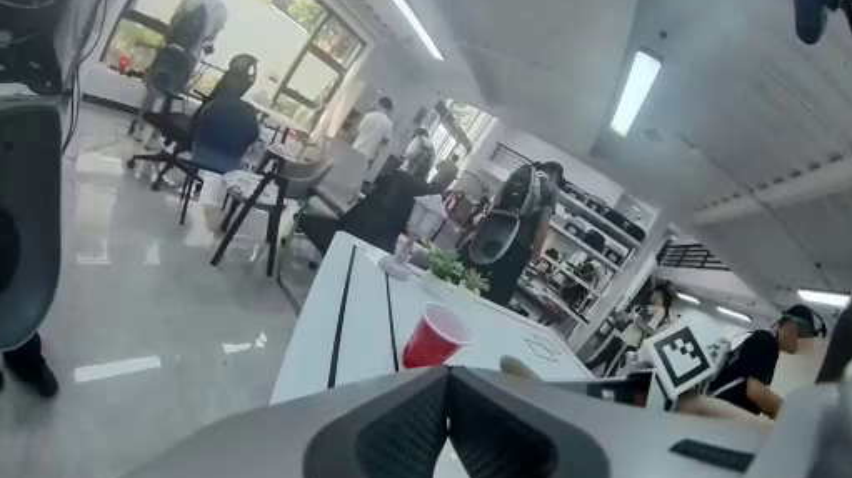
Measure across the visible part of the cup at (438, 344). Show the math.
Real size ≈ 5.2 cm
Edge pixels: (414, 332), (454, 352)
Size in pixels = √((454 - 414)² + (352 - 332)²) = 45 px
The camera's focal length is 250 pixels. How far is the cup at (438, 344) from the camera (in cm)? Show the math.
Distance from the camera = focal length · real size / size in pixels = 250 · 5.2 / 45 = 28.9 cm
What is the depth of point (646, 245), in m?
3.009
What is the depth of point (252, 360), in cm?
85.7
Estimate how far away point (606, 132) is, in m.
2.666
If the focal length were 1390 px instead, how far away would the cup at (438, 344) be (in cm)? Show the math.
Distance from the camera = focal length · real size / size in pixels = 1390 · 5.2 / 45 = 160.6 cm
